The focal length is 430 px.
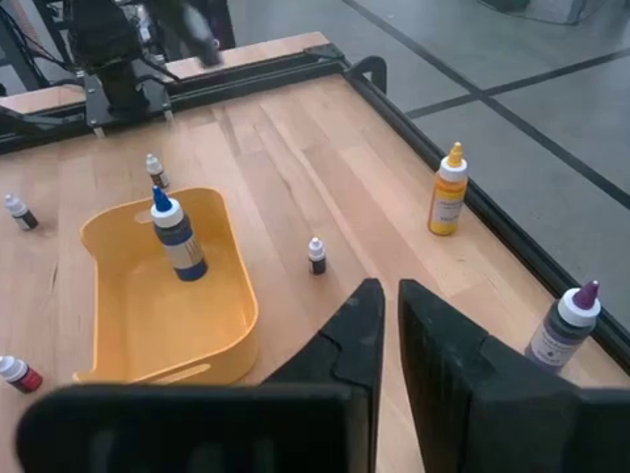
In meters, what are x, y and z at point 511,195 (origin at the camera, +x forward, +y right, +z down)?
(1.691, 0.805, -0.169)

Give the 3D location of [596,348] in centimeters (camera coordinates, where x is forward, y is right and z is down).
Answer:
(38.3, 26.7, 10.7)

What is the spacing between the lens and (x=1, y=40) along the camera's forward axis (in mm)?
1745

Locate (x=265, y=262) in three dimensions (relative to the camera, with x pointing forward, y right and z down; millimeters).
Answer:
(491, -55, 29)

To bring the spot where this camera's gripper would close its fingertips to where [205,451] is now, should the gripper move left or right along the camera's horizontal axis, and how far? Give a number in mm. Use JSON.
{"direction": "left", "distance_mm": 28}

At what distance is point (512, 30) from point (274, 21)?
1708 mm

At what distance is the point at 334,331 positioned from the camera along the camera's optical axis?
0.250ft

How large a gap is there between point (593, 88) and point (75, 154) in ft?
8.36

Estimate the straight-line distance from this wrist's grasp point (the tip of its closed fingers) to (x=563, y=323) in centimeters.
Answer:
28.2

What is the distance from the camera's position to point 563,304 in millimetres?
319

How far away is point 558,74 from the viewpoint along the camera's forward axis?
2368mm

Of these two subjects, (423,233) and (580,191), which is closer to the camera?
(423,233)

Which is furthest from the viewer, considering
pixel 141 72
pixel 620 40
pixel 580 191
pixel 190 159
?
pixel 620 40

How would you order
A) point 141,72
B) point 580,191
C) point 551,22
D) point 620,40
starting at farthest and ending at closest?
point 551,22 > point 620,40 > point 580,191 > point 141,72

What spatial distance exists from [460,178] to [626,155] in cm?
188.7

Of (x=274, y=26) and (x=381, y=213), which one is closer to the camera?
(x=381, y=213)

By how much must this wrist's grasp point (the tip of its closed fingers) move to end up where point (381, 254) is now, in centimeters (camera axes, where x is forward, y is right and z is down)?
(37.8, 5.7, 0.2)

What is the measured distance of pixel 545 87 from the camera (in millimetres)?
2278

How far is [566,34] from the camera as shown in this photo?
2.73 metres

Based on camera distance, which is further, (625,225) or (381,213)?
(625,225)

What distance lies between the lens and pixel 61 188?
24.03 inches

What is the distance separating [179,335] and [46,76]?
222.1 centimetres

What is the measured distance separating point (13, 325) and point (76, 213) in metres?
0.17

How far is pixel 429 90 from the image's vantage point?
7.721ft

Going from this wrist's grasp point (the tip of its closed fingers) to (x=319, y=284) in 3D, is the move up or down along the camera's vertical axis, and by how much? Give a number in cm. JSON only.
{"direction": "down", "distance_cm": 3.3}

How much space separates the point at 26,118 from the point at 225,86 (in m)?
0.30

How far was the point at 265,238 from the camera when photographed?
51.7 centimetres
